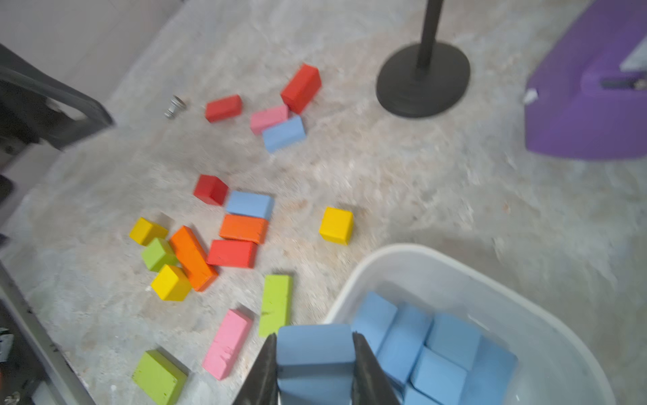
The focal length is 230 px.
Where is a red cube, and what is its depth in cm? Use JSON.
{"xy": [210, 190], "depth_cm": 31.6}
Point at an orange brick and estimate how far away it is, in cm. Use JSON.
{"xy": [244, 228], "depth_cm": 29.7}
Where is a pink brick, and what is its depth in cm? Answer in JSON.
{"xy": [269, 118], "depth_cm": 35.5}
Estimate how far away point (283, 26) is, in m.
0.465
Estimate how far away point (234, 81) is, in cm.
44.1
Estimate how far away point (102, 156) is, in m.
0.468
